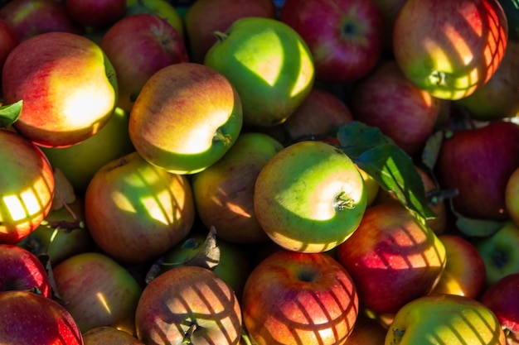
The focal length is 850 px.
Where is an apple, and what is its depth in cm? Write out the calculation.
Pixel: (186, 117)
Opposite edges: (140, 154), (230, 82)
Size in the image = sqrt((230 - 140)**2 + (154 - 82)**2) = 115 px
Real size ~ 7.2 cm
Distance = focal length * real size / size in the image = 850 * 7.2 / 115 = 53.2 cm
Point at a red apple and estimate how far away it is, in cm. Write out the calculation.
Pixel: (391, 258)
Opposite edges: (382, 203), (400, 307)
Size in the image = sqrt((400 - 382)**2 + (307 - 203)**2) = 106 px
Real size ~ 6.7 cm
Distance = focal length * real size / size in the image = 850 * 6.7 / 106 = 53.7 cm
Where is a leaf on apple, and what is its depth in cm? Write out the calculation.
Pixel: (385, 165)
Opposite edges: (344, 123), (435, 216)
Size in the image = sqrt((435 - 344)**2 + (216 - 123)**2) = 130 px
Real size ~ 8.8 cm
Distance = focal length * real size / size in the image = 850 * 8.8 / 130 = 57.5 cm
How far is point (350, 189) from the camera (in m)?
0.512
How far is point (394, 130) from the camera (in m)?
0.649
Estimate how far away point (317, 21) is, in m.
0.640
